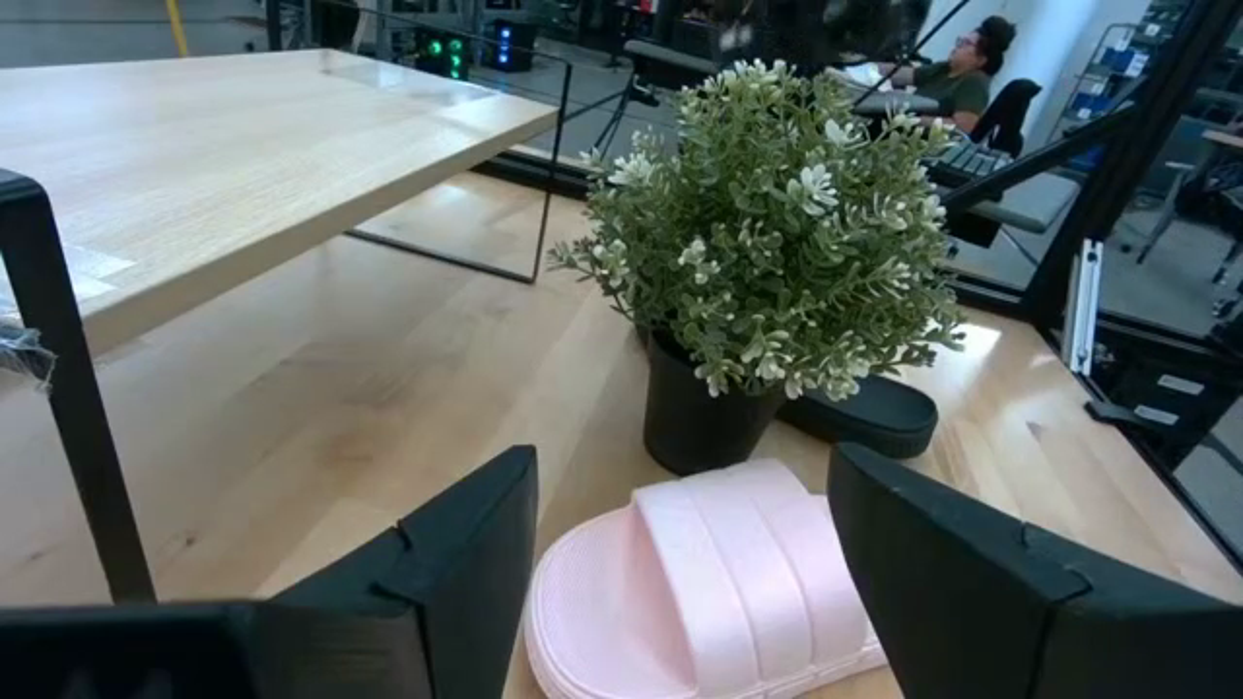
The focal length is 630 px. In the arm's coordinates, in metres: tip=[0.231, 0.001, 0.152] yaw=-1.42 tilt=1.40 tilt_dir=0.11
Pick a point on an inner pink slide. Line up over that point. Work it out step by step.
Inner pink slide: pixel (700, 595)
Where the gripper would land: below the picture
Offset right in the picture ≈ 0.044 m
Offset up in the picture ≈ 0.073 m
Picture right, in the arm's axes = (cos(yaw), sin(yaw)) = (cos(-1.42), sin(-1.42)) = (0.150, -0.989)
Picture up, in the arm's axes = (-sin(yaw), cos(yaw)) = (0.989, 0.150)
Move = offset right × picture right + offset up × picture up = 0.044 × (0.150, -0.989) + 0.073 × (0.989, 0.150) = (0.079, -0.033) m
New position = tip + move = (0.231, 0.001) + (0.079, -0.033) = (0.310, -0.032) m
Distance to move = √(0.079² + (-0.033)²) = 0.086 m
Lined up to begin with (within 0.02 m)? 0.086 ≥ 0.02, so no
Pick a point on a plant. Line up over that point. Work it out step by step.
Plant: pixel (779, 253)
Where the gripper would land: below the picture
Offset right in the picture ≈ 0.058 m
Offset up in the picture ≈ 0.165 m
Picture right, in the arm's axes = (cos(yaw), sin(yaw)) = (cos(-1.42), sin(-1.42)) = (0.150, -0.989)
Picture up, in the arm's axes = (-sin(yaw), cos(yaw)) = (0.989, 0.150)
Move = offset right × picture right + offset up × picture up = 0.058 × (0.150, -0.989) + 0.165 × (0.989, 0.150) = (0.172, -0.033) m
New position = tip + move = (0.231, 0.001) + (0.172, -0.033) = (0.403, -0.032) m
Distance to move = √(0.172² + (-0.033)²) = 0.175 m
Lined up to begin with (within 0.02 m)? 0.175 ≥ 0.02, so no
